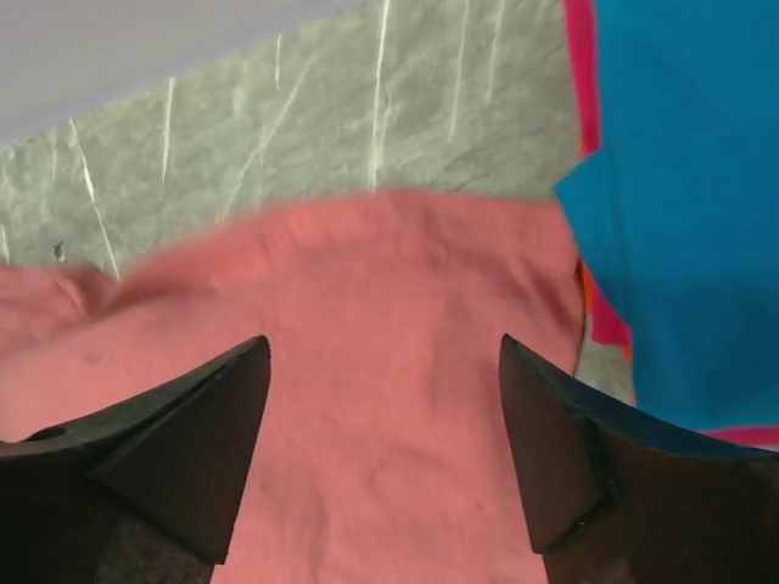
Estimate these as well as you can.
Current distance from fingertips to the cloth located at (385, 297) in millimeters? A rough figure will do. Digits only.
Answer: 115
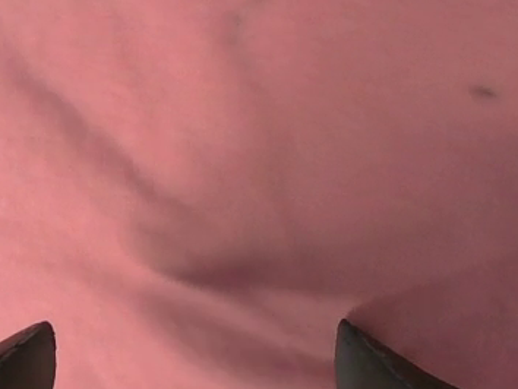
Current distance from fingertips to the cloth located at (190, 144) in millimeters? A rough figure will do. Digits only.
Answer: 50
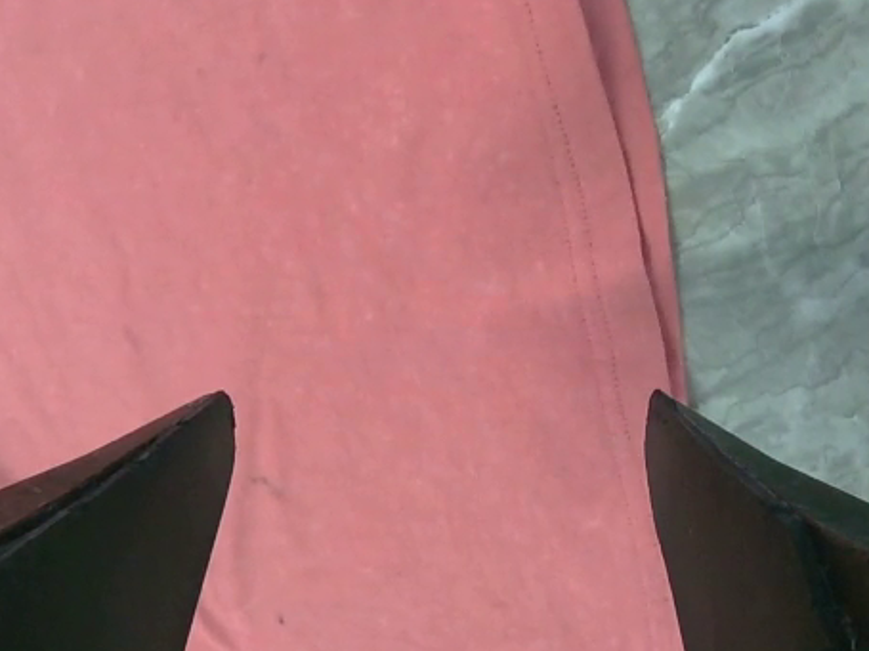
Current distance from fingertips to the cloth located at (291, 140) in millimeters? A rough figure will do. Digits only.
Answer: 134
